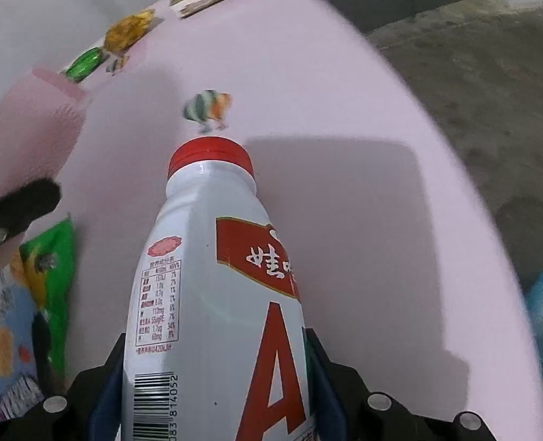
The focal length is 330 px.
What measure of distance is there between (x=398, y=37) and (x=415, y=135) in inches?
37.06

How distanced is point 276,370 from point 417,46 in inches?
40.93

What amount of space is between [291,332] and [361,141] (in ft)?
0.38

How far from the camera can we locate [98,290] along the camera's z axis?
0.612 feet

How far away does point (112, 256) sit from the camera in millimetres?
195

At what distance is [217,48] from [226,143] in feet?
0.59

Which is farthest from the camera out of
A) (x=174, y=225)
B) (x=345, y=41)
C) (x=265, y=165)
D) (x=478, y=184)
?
(x=478, y=184)

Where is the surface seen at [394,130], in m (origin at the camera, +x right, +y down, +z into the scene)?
(0.068, -0.050, 0.168)

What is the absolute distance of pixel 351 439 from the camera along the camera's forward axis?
0.07 meters

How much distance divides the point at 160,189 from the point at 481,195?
648mm

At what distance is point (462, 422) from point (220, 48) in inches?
11.88

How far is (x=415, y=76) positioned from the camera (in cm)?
78.4

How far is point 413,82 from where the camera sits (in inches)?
30.56

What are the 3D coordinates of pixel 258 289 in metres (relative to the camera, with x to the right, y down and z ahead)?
(-0.004, 0.020, 0.095)

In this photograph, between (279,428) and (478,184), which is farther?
(478,184)

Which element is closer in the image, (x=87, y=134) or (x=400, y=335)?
(x=400, y=335)

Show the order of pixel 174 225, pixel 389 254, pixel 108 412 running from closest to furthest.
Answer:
pixel 108 412, pixel 174 225, pixel 389 254

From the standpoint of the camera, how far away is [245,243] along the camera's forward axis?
0.10m

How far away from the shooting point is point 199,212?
4.23 inches

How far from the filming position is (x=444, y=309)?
0.12 metres

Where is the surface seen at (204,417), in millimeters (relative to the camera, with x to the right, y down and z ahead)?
(-15, 48, 70)

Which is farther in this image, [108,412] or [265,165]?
[265,165]

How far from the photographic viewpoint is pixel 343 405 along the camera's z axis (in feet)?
0.25
